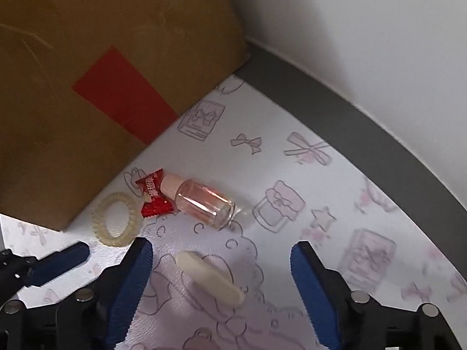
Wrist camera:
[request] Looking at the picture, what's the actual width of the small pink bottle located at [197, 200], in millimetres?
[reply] 25 mm
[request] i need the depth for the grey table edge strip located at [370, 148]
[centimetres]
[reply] 18.0 cm
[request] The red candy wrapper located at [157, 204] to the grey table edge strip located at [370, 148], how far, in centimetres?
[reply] 17.5 cm
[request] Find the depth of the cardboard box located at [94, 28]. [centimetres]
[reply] 15.0 cm
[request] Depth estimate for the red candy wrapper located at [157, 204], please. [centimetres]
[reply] 20.9 cm
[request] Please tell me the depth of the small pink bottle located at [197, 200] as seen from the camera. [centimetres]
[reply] 19.3 cm
